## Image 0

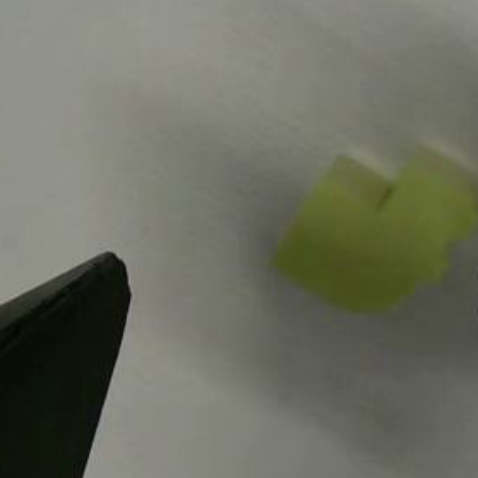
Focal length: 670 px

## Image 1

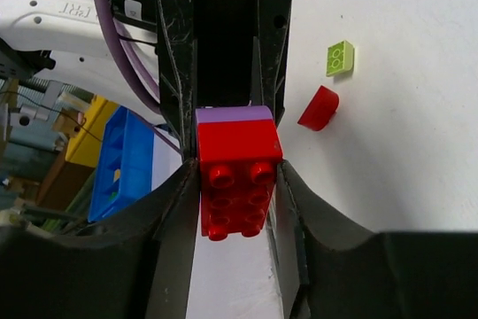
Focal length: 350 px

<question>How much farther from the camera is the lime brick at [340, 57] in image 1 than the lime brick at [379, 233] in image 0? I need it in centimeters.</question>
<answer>30.4 centimetres</answer>
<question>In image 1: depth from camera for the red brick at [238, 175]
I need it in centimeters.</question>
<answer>approximately 13.7 centimetres</answer>
